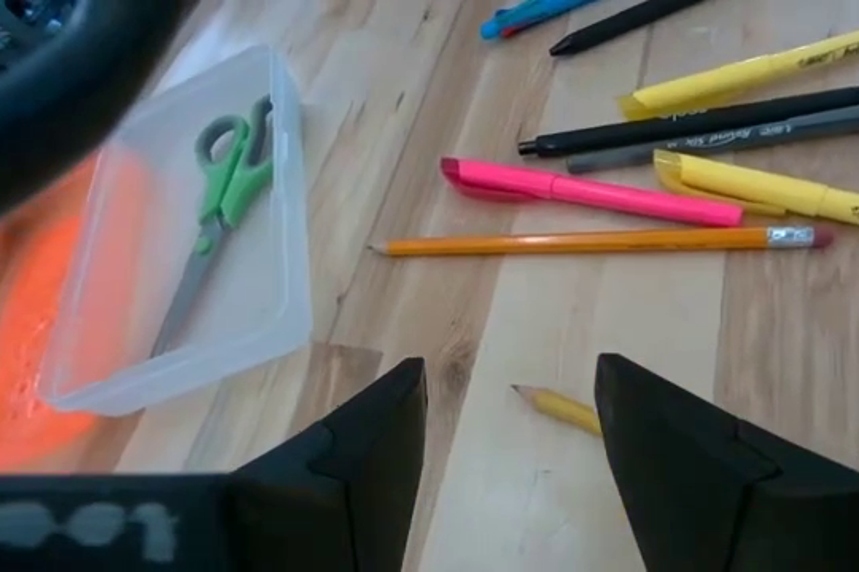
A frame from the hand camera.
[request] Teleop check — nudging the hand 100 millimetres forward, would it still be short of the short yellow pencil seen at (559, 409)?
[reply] no
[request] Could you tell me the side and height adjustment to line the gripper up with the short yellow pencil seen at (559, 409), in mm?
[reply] right: 22 millimetres / down: 47 millimetres
